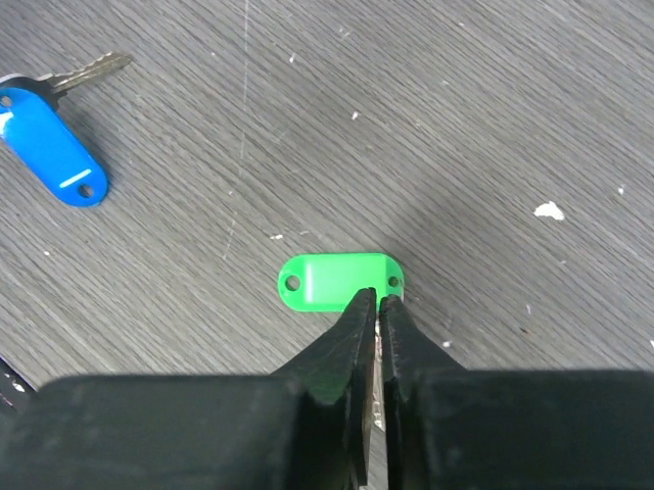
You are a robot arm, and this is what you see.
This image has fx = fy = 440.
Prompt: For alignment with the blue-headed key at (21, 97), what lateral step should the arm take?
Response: Left by 127 millimetres

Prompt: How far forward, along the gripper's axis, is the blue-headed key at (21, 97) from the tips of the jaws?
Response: 61 millimetres

